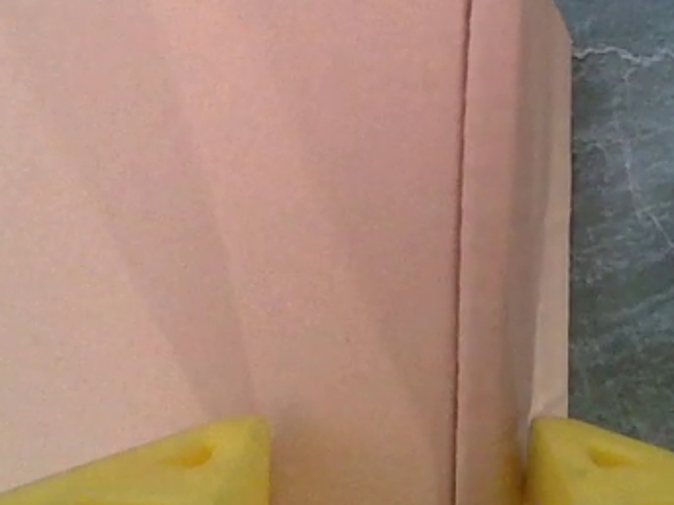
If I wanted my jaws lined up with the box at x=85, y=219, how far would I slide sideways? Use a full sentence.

The sideways correction needed to align the end effector with the box is 0.046 m left.

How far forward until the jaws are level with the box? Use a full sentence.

To be level with the box, the gripper must still advance 0.027 m.

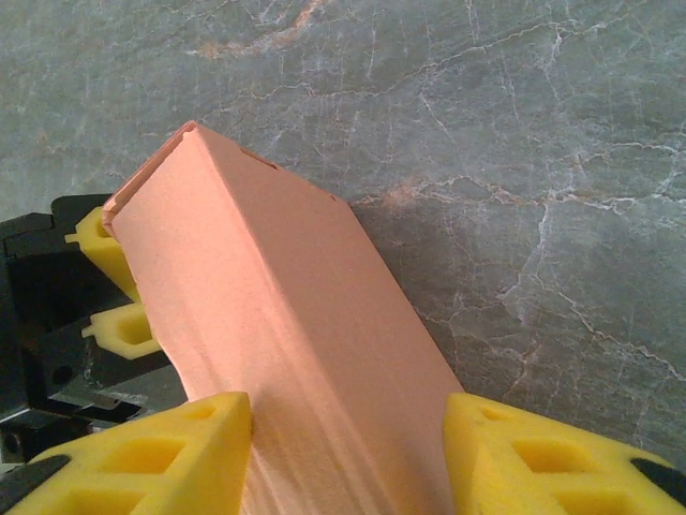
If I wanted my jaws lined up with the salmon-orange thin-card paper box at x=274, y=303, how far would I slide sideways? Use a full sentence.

The sideways correction needed to align the end effector with the salmon-orange thin-card paper box is 0.017 m left.

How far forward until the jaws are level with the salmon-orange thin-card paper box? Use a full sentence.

To be level with the salmon-orange thin-card paper box, the gripper must still advance 0.011 m.

